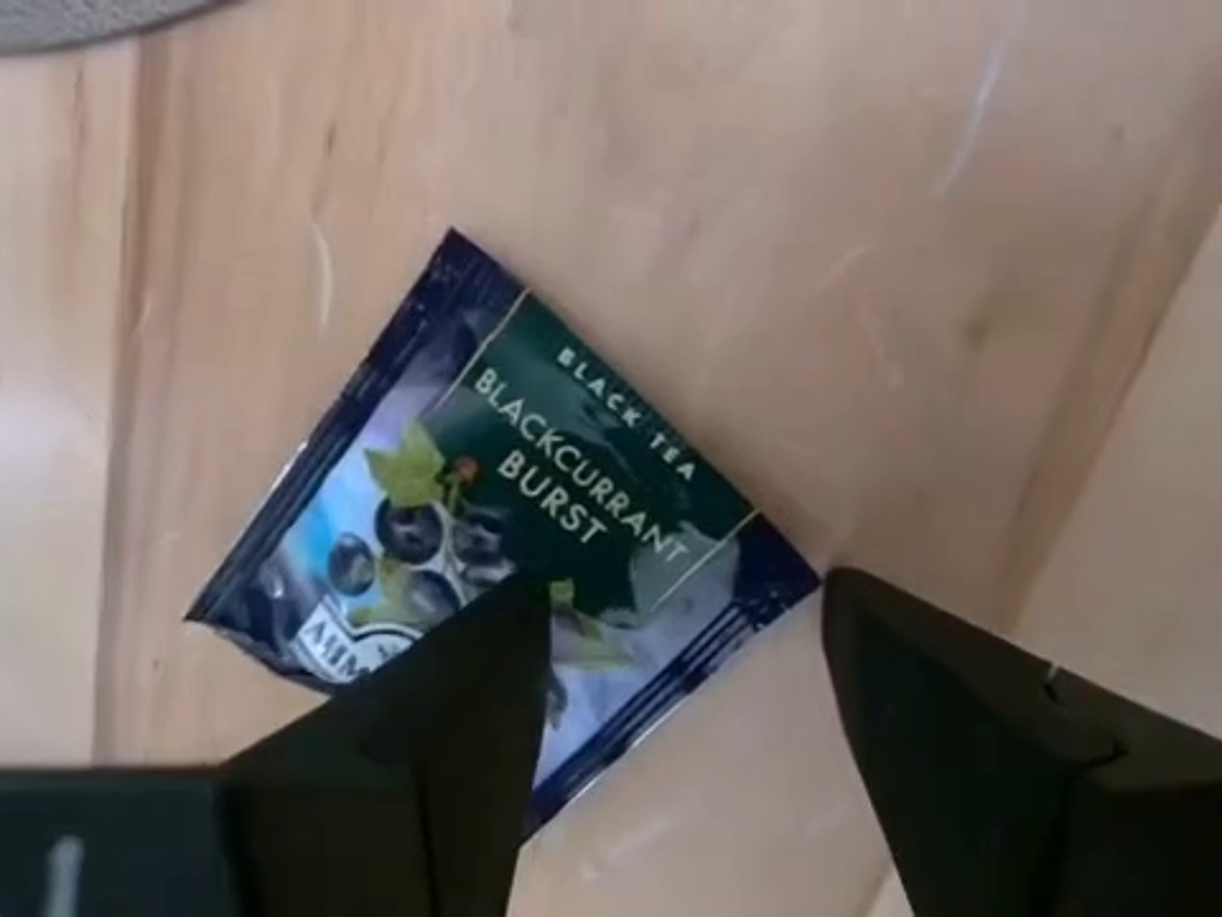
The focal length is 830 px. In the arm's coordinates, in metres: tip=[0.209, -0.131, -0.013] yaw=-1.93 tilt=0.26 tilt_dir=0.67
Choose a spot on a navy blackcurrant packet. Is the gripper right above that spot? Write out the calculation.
Navy blackcurrant packet: at (487, 467)
Going straight down, the gripper lands at: (698, 605)
Gap right in the image: about -0.029 m
Gap up in the image: about 0.018 m
Image right, in the arm's axes = (cos(yaw), sin(yaw)) = (cos(-1.93), sin(-1.93)) = (-0.352, -0.936)
Image up, in the arm's axes = (-sin(yaw), cos(yaw)) = (0.936, -0.352)
Move = gap right * image right + gap up * image up = -0.029 * (-0.352, -0.936) + 0.018 * (0.936, -0.352) = (0.027, 0.021) m
Goal = tip + move = (0.209, -0.131) + (0.027, 0.021) = (0.236, -0.110) m
Distance to move = sqrt(0.027^2 + 0.021^2) = 0.034 m
Lined up (within 0.02 m)? 0.034 >= 0.02, so no
